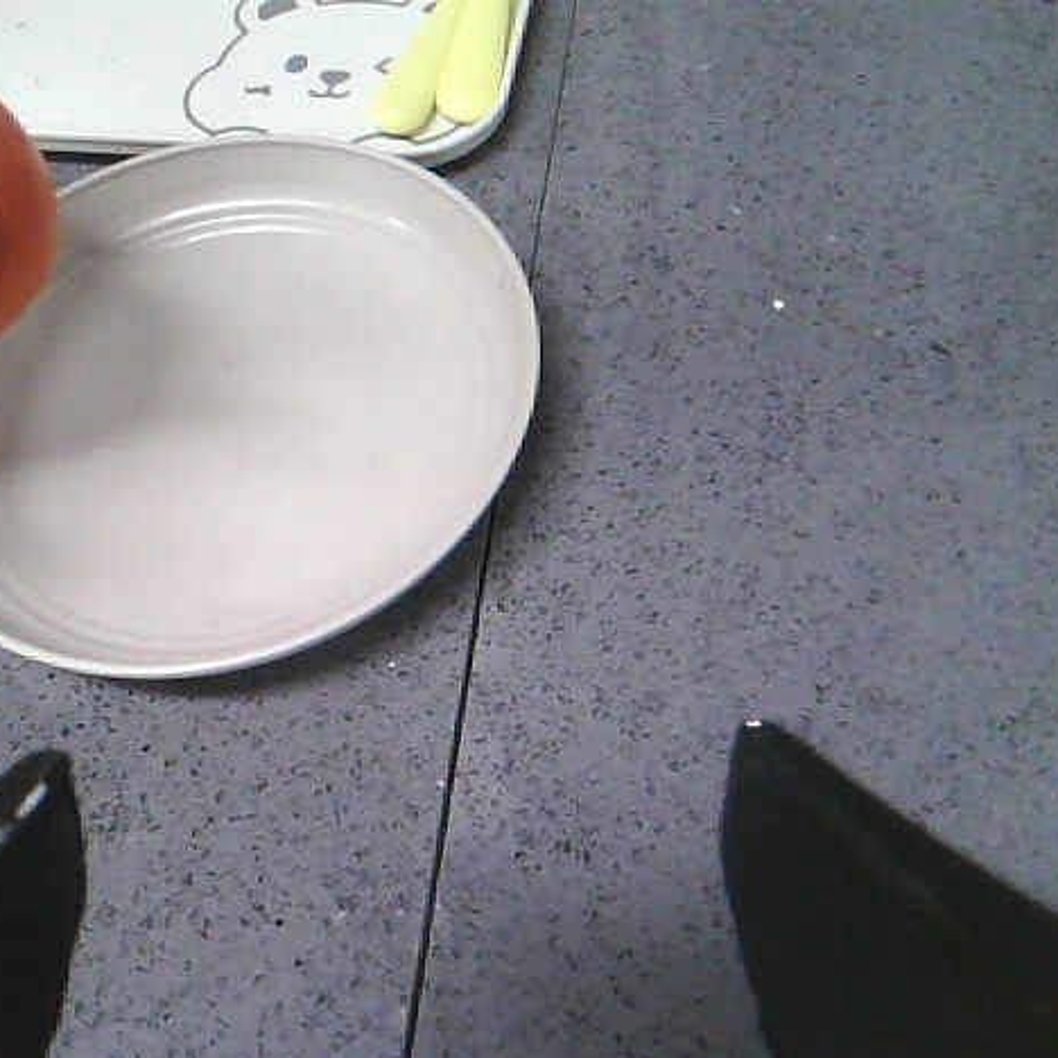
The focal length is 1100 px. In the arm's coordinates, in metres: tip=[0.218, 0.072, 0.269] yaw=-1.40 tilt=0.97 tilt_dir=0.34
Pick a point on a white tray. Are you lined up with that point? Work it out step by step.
White tray: at (111, 77)
Spot straight below the gripper: (583, 1042)
Gap right in the image ≈ -0.141 m
Gap up in the image ≈ 0.352 m
Image right, in the arm's axes = (cos(yaw), sin(yaw)) = (cos(-1.40), sin(-1.40)) = (0.170, -0.985)
Image up, in the arm's axes = (-sin(yaw), cos(yaw)) = (0.985, 0.170)
Move = gap right × image right + gap up × image up = -0.141 × (0.170, -0.985) + 0.352 × (0.985, 0.170) = (0.323, 0.199) m
Target = tip + move = (0.218, 0.072) + (0.323, 0.199) = (0.541, 0.271) m
Length of the move = √(0.323² + 0.199²) = 0.379 m
Lined up (within 0.02 m)? 0.379 ≥ 0.02, so no
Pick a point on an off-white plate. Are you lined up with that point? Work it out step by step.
Off-white plate: at (252, 412)
Spot straight below the gripper: (583, 1042)
Gap right in the image ≈ -0.079 m
Gap up in the image ≈ 0.179 m
Image right, in the arm's axes = (cos(yaw), sin(yaw)) = (cos(-1.40), sin(-1.40)) = (0.170, -0.985)
Image up, in the arm's axes = (-sin(yaw), cos(yaw)) = (0.985, 0.170)
Move = gap right × image right + gap up × image up = -0.079 × (0.170, -0.985) + 0.179 × (0.985, 0.170) = (0.163, 0.108) m
Target = tip + move = (0.218, 0.072) + (0.163, 0.108) = (0.381, 0.180) m
Length of the move = √(0.163² + 0.108²) = 0.196 m
Lined up (within 0.02 m)? 0.196 ≥ 0.02, so no
